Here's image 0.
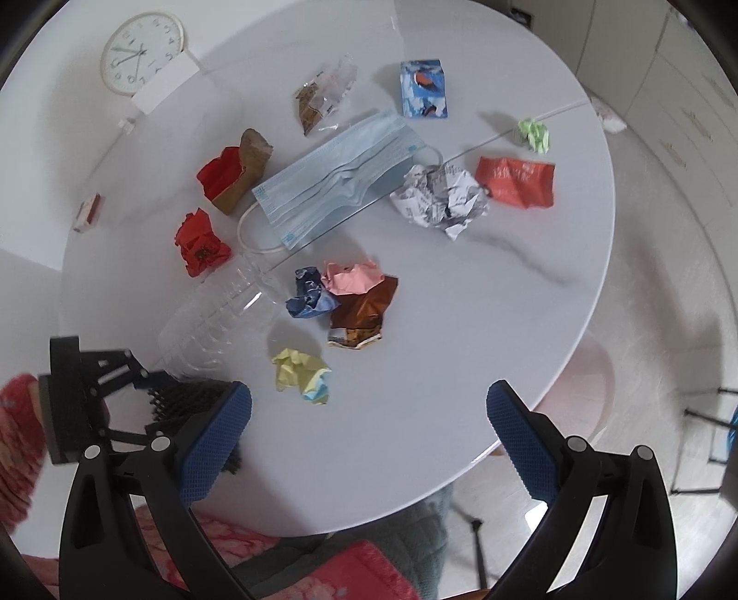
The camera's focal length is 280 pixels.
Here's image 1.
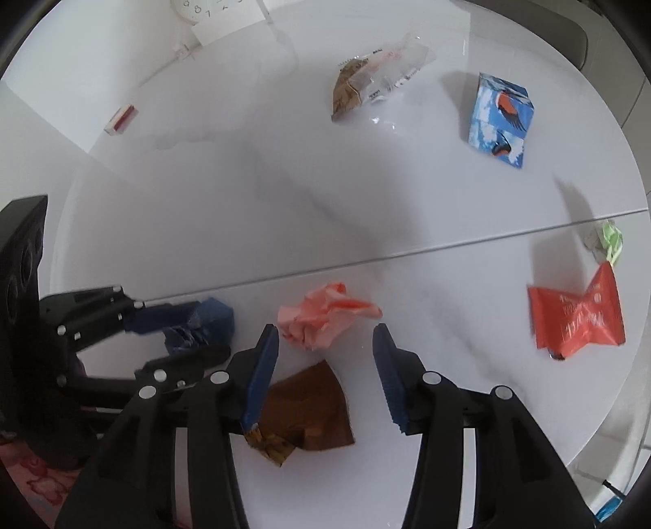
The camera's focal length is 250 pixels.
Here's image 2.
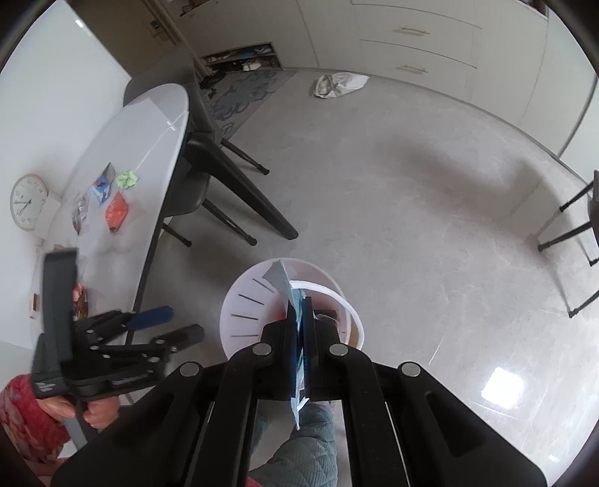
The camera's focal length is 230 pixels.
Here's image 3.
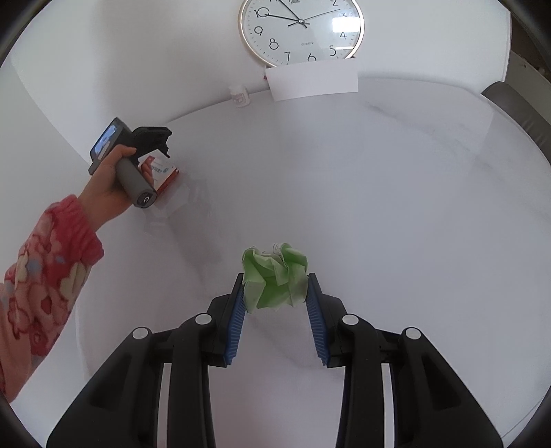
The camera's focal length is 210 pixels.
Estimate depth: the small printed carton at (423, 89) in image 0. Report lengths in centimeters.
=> 24 centimetres.
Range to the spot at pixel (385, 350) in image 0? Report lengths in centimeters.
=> I'd estimate 22 centimetres.
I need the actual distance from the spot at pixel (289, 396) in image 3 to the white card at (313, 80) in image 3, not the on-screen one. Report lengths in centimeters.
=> They're about 53 centimetres apart.
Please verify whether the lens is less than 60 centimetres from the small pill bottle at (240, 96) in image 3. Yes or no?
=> yes
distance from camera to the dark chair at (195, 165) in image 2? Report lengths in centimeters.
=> Looks like 52 centimetres.
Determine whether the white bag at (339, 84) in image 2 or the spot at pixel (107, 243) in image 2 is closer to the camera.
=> The spot at pixel (107, 243) in image 2 is closer.
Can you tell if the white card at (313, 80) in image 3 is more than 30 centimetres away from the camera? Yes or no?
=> yes
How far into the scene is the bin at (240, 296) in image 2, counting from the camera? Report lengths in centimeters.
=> Close to 47 centimetres.
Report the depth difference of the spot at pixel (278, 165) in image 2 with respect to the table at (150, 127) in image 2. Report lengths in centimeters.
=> 81 centimetres more distance.
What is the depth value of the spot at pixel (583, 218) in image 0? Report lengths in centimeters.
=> 20 centimetres or so.
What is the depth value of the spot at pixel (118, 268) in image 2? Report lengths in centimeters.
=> Depth: 26 centimetres.
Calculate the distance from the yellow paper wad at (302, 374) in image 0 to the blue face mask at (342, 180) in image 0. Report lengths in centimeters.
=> I'd say 18 centimetres.
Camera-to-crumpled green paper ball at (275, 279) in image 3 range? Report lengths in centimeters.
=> It's 12 centimetres away.
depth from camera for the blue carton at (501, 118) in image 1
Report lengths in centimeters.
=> 13 centimetres.
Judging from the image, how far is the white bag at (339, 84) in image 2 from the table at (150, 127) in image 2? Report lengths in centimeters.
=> 133 centimetres or so.
